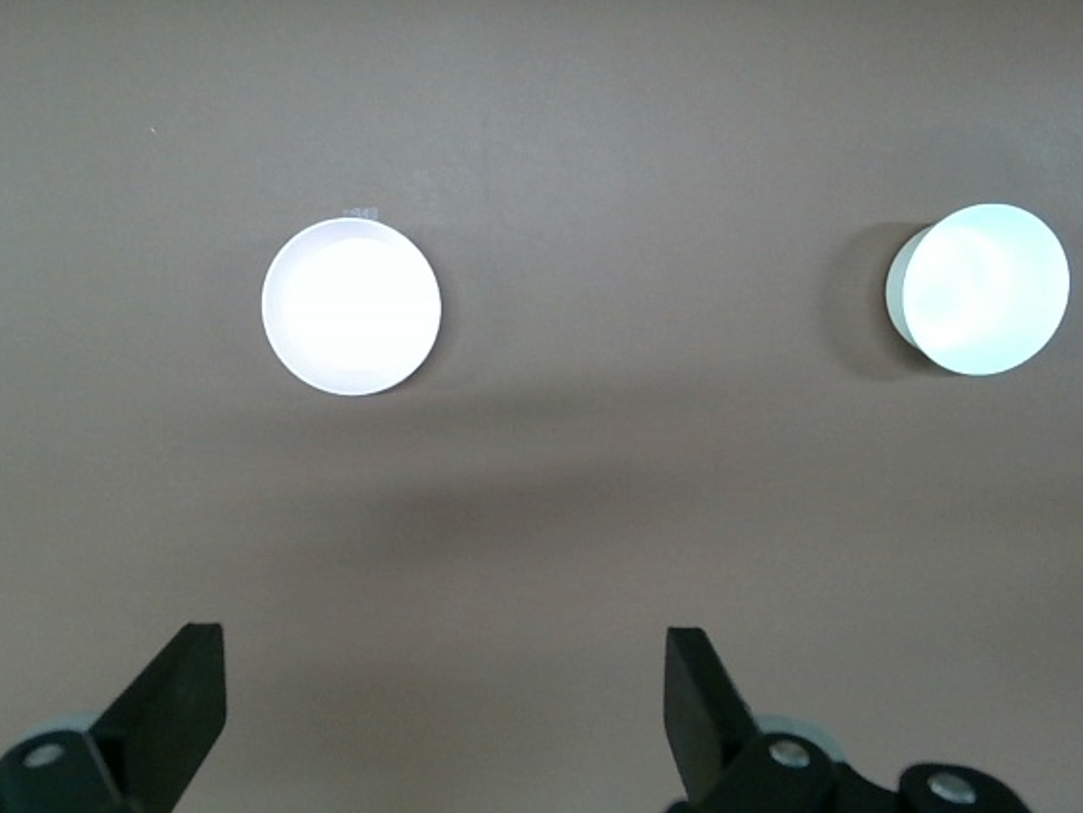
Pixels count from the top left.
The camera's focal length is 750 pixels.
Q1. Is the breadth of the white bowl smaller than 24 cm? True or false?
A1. True

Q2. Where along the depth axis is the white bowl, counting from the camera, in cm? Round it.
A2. That's 54 cm.

